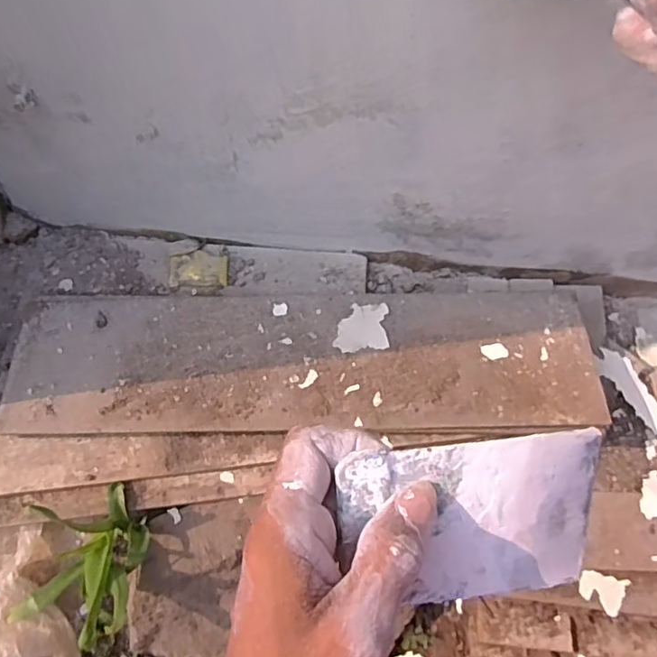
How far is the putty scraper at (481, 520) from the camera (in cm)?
23.6
